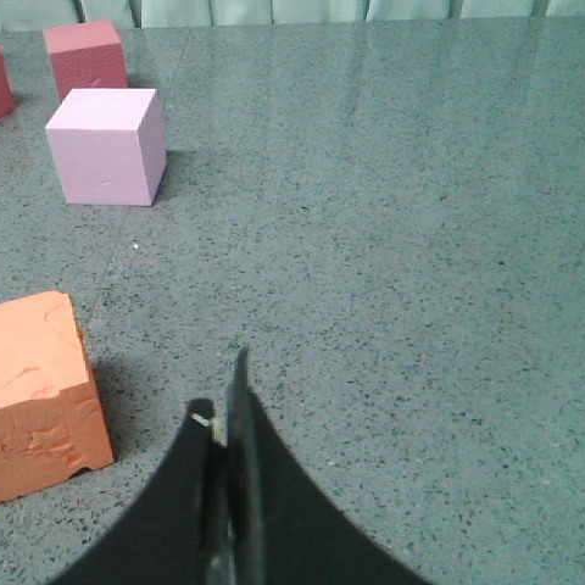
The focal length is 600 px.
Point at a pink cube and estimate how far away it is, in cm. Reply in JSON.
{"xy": [105, 133], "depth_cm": 38.9}
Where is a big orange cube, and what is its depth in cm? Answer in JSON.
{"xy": [11, 419], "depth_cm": 23.3}
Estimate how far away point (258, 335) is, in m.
0.327
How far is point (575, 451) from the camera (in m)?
0.265
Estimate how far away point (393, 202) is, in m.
0.412
